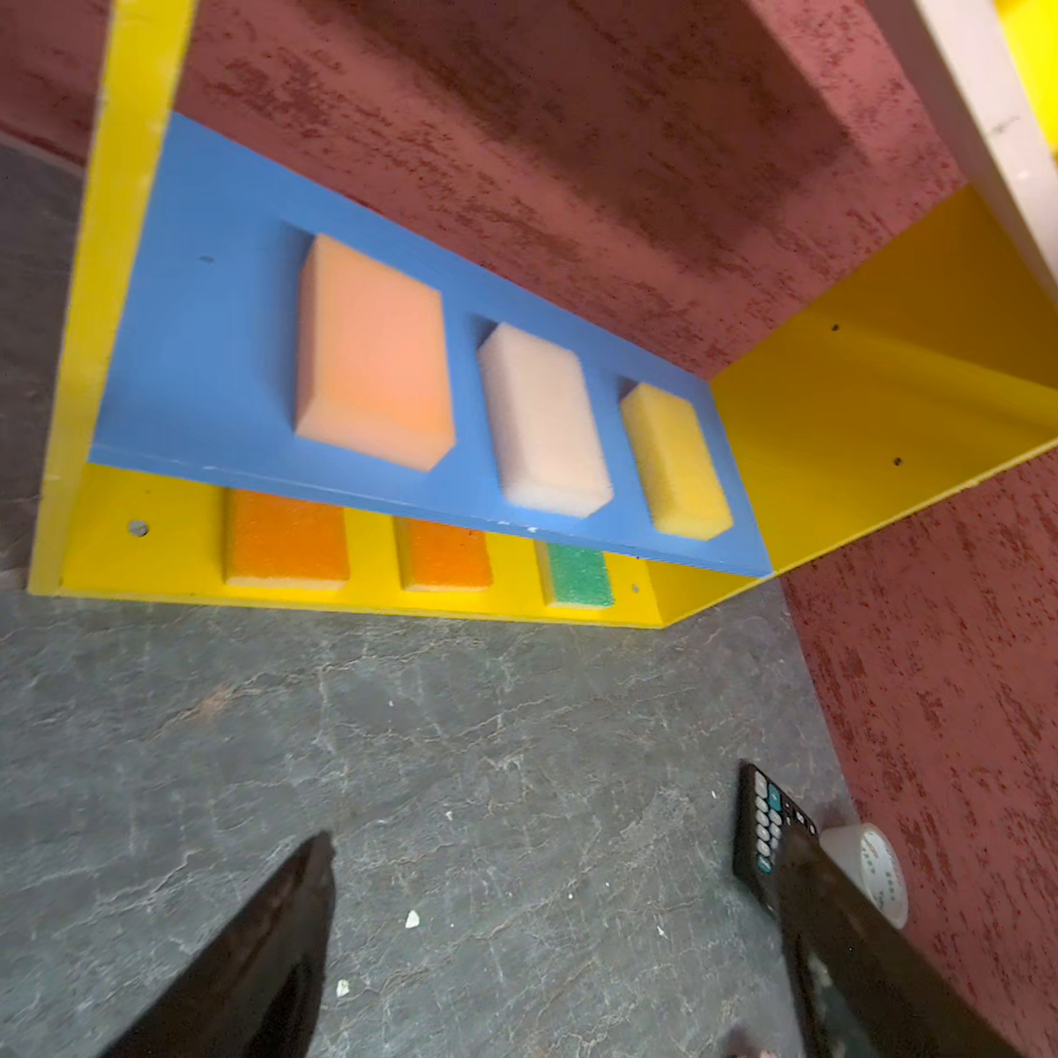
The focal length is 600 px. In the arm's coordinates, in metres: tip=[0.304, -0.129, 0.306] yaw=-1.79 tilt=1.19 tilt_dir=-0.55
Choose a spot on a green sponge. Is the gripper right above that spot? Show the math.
Green sponge: pixel (575, 570)
Going straight down, the gripper lands at: (154, 944)
Gap right in the picture ≈ 0.242 m
Gap up in the picture ≈ 0.265 m
Picture right, in the arm's axes = (cos(yaw), sin(yaw)) = (cos(-1.79), sin(-1.79)) = (-0.217, -0.976)
Picture up, in the arm's axes = (-sin(yaw), cos(yaw)) = (0.976, -0.217)
Move = gap right × picture right + gap up × picture up = 0.242 × (-0.217, -0.976) + 0.265 × (0.976, -0.217) = (0.206, -0.294) m
Goal = tip + move = (0.304, -0.129) + (0.206, -0.294) = (0.510, -0.423) m
Distance to move = √(0.206² + (-0.294)²) = 0.359 m
Lined up (within 0.02 m)? 0.359 ≥ 0.02, so no
